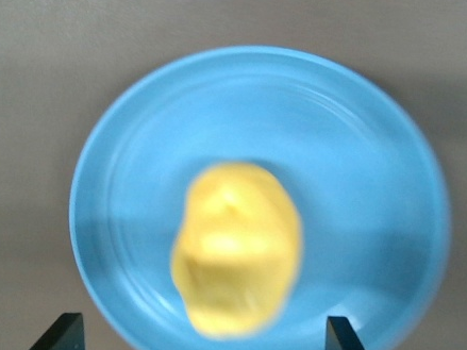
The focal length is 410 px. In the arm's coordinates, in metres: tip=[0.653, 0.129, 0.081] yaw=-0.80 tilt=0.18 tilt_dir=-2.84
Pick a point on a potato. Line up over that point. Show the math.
Potato: at (235, 248)
Spot straight below the gripper: (217, 281)
Offset right in the picture ≈ 0.009 m
Offset up in the picture ≈ 0.018 m
Picture right, in the arm's axes = (cos(yaw), sin(yaw)) = (cos(-0.80), sin(-0.80)) = (0.697, -0.717)
Picture up, in the arm's axes = (-sin(yaw), cos(yaw)) = (0.717, 0.697)
Move = offset right × picture right + offset up × picture up = 0.009 × (0.697, -0.717) + 0.018 × (0.717, 0.697) = (0.019, 0.006) m
New position = tip + move = (0.653, 0.129) + (0.019, 0.006) = (0.672, 0.135) m
Length of the move = √(0.019² + 0.006²) = 0.01992 m
Lined up to begin with (within 0.02 m)? 0.01992 < 0.02, so yes
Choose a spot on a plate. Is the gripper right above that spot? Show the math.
Plate: at (371, 172)
Spot straight below the gripper: (217, 281)
Offset right in the picture ≈ 0.078 m
Offset up in the picture ≈ 0.043 m
Picture right, in the arm's axes = (cos(yaw), sin(yaw)) = (cos(-0.80), sin(-0.80)) = (0.697, -0.717)
Picture up, in the arm's axes = (-sin(yaw), cos(yaw)) = (0.717, 0.697)
Move = offset right × picture right + offset up × picture up = 0.078 × (0.697, -0.717) + 0.043 × (0.717, 0.697) = (0.085, -0.026) m
New position = tip + move = (0.653, 0.129) + (0.085, -0.026) = (0.738, 0.103) m
Length of the move = √(0.085² + (-0.026)²) = 0.089 m
Lined up (within 0.02 m)? 0.089 ≥ 0.02, so no
